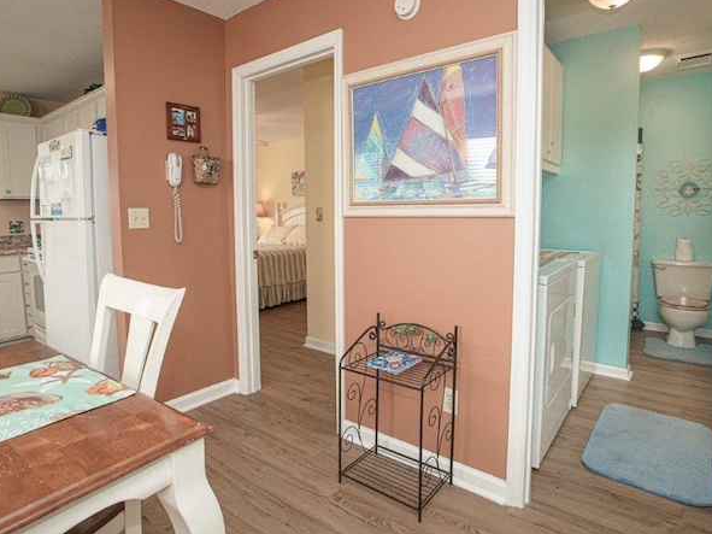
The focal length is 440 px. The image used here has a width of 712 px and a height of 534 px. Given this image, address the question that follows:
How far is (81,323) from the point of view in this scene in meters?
2.51

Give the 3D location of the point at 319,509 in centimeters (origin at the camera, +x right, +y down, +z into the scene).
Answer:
(-15, 98, 180)

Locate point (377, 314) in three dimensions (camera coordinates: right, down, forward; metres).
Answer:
(0.10, 0.23, 2.14)

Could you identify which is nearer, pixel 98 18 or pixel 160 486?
pixel 160 486

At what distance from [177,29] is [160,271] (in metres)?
1.39

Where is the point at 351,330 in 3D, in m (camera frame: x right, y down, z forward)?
(-0.02, 0.33, 2.28)

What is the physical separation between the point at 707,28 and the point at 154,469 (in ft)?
12.8

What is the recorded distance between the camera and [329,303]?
3.85m

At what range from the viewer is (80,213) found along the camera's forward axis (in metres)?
2.43

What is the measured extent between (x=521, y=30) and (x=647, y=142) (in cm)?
328

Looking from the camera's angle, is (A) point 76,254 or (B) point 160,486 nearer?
(B) point 160,486

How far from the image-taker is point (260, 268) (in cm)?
539

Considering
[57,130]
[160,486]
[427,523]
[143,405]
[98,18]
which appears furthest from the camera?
[57,130]

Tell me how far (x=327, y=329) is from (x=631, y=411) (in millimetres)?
2280

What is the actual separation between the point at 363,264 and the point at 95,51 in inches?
111

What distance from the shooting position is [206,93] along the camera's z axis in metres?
2.71

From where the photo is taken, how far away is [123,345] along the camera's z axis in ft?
8.20

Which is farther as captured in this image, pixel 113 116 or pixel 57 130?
pixel 57 130

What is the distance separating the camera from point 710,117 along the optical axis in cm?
381

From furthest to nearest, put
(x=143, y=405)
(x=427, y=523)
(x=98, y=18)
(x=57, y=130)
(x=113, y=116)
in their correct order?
(x=57, y=130) → (x=98, y=18) → (x=113, y=116) → (x=427, y=523) → (x=143, y=405)

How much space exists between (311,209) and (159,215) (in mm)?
1597

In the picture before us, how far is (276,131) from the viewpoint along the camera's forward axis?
6867mm

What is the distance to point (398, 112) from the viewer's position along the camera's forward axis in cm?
199
